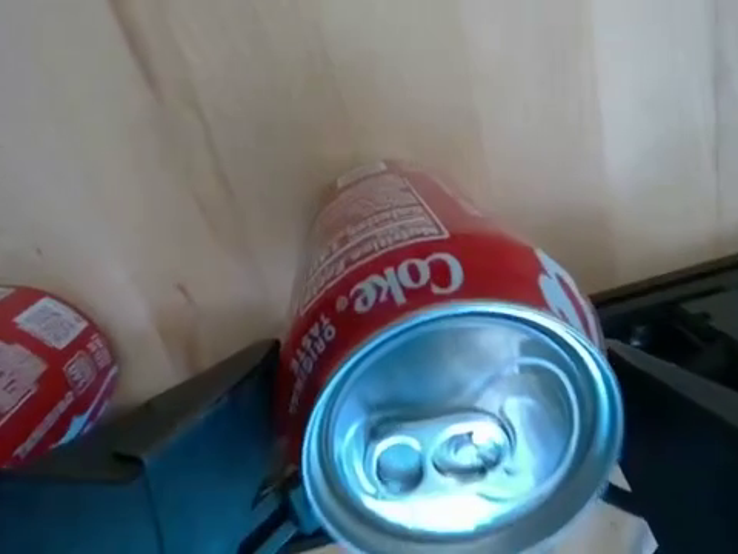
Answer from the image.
(1) Would the black frame rail at (692, 282) sit on the left once the photo is rotated through 180 degrees?
Solution: Yes
(2) To list the upright red can at (449, 403) ahead of the black frame rail at (692, 282) when naming things across the image from one edge to the other, which edge, right or left, do you begin at?
Solution: Left
(3) To crop the black frame rail at (692, 282) out of the photo while keeping the upright red can at (449, 403), which edge should you trim from: top or bottom?
Solution: Top
